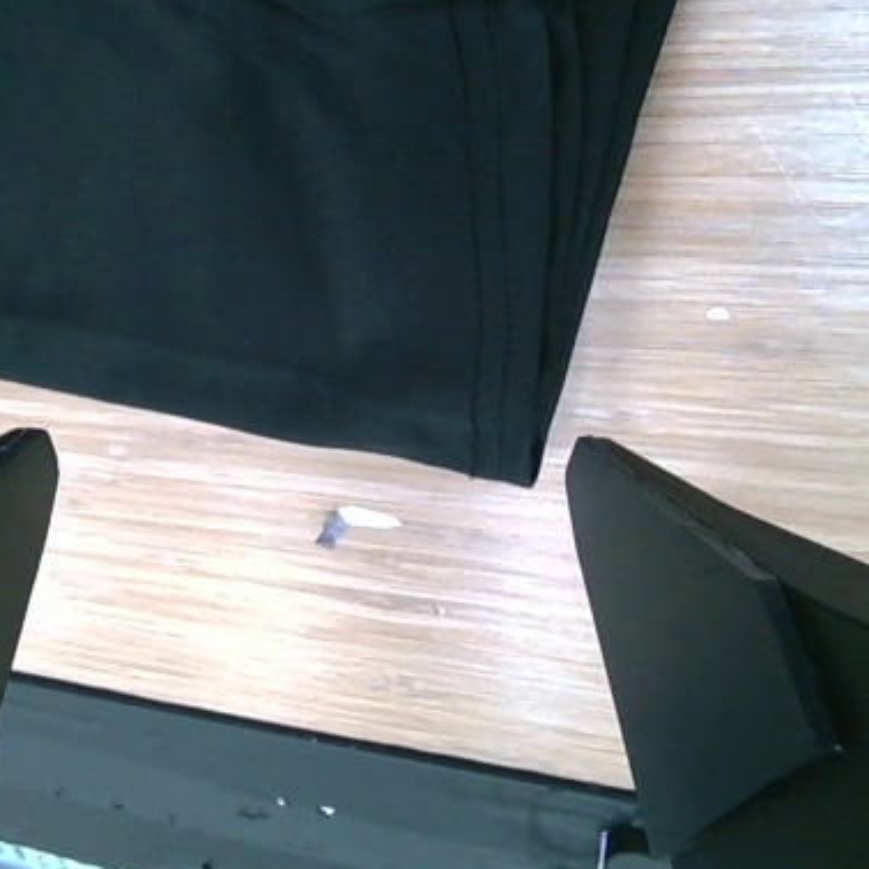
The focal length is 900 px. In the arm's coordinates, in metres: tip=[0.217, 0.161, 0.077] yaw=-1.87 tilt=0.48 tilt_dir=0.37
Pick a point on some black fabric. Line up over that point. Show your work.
Black fabric: at (217, 109)
Going straight down, the gripper lands at: (395, 293)
Gap right in the picture ≈ -0.041 m
Gap up in the picture ≈ 0.038 m
Picture right, in the arm's axes = (cos(yaw), sin(yaw)) = (cos(-1.87), sin(-1.87)) = (-0.295, -0.956)
Picture up, in the arm's axes = (-sin(yaw), cos(yaw)) = (0.956, -0.295)
Move = gap right × picture right + gap up × picture up = -0.041 × (-0.295, -0.956) + 0.038 × (0.956, -0.295) = (0.048, 0.028) m
Goal = tip + move = (0.217, 0.161) + (0.048, 0.028) = (0.265, 0.189) m
Distance to move = √(0.048² + 0.028²) = 0.056 m
Lined up already (within 0.02 m)? 0.056 ≥ 0.02, so no
